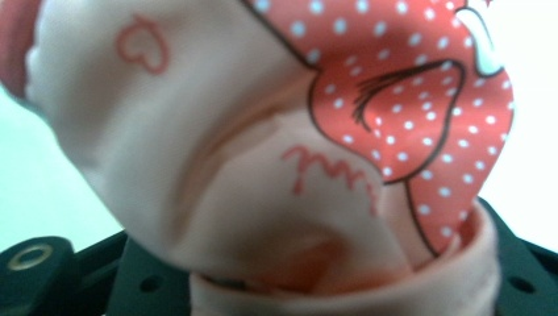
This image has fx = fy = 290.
The spot at (15, 182) appears at a camera distance of 25.7 cm.
From the lens, the spot at (523, 49) is about 32.1 cm away.
The depth of the spot at (506, 158) is 28.0 cm.
The distance between the camera and the spot at (517, 52) comes out to 32.0 cm.
